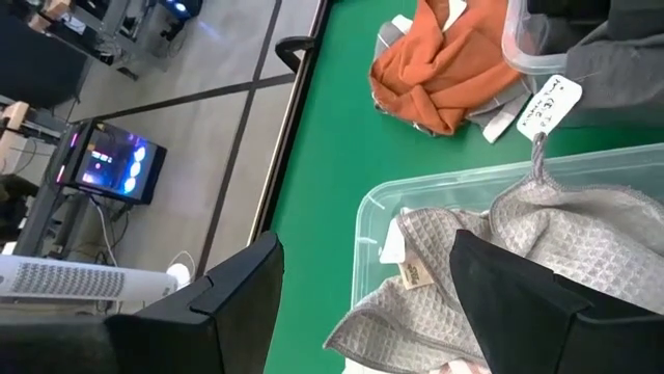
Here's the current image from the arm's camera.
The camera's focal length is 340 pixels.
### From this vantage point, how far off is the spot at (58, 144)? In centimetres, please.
~245 cm

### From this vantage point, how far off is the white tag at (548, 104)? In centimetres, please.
~23 cm

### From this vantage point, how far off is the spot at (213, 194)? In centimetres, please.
~211 cm

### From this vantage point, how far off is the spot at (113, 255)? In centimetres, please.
~257 cm

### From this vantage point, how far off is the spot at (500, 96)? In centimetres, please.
~39 cm

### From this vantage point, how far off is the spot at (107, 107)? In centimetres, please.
~360 cm

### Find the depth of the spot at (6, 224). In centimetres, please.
~236 cm

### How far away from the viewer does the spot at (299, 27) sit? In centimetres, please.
~214 cm

